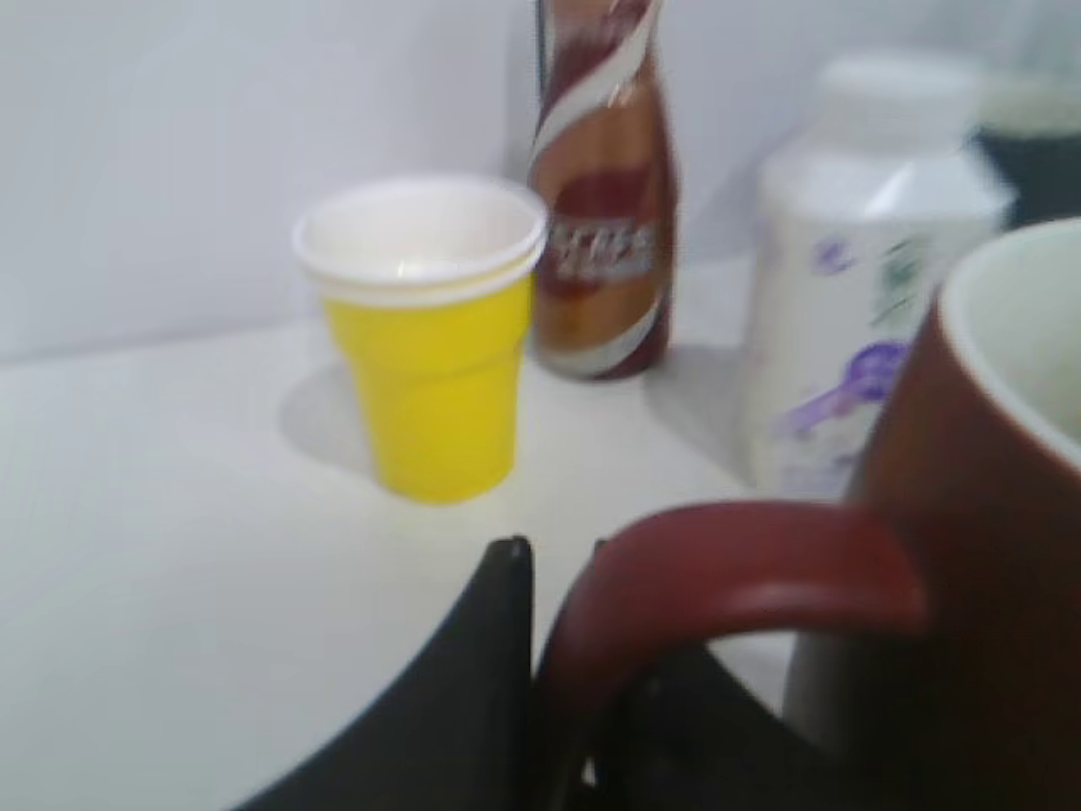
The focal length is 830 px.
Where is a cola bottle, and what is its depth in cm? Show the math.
Position in the image: (602, 173)
Endpoints: (536, 190), (676, 190)
Apparent size = 676 - 536 = 140 px
True size ~ 4.8 cm
Depth = focal length * true size / apparent size = 830 * 4.8 / 140 = 28.5 cm
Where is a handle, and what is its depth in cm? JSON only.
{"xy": [700, 573], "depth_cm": 7.1}
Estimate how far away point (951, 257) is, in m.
0.214
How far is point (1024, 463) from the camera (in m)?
0.065
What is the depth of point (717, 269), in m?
0.399
